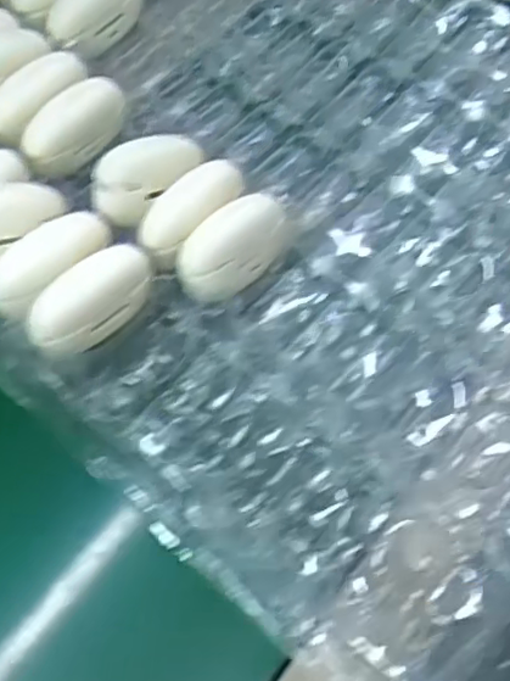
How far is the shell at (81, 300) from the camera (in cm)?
38.4
